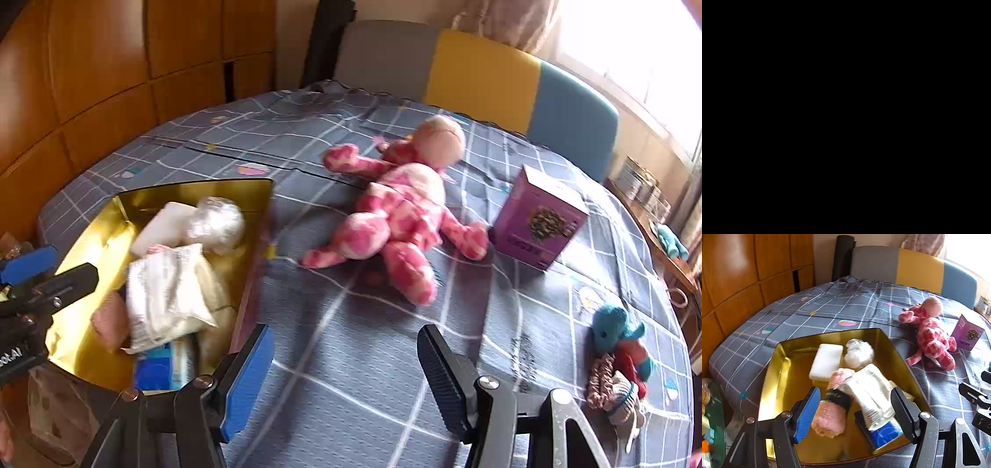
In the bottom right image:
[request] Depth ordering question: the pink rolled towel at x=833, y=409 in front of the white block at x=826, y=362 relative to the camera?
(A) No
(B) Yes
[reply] B
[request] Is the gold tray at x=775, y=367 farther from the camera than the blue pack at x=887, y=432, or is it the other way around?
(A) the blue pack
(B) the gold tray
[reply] B
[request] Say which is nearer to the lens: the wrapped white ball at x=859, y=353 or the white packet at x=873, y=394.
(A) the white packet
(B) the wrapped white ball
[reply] A
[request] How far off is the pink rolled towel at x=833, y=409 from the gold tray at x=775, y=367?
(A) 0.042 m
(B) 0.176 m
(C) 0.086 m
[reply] B
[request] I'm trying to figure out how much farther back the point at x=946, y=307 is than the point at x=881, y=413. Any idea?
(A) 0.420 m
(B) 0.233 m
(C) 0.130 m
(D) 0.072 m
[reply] A
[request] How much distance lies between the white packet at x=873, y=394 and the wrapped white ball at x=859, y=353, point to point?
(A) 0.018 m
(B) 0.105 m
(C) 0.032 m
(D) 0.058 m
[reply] B
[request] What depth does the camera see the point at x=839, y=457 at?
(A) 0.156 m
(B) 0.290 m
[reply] A
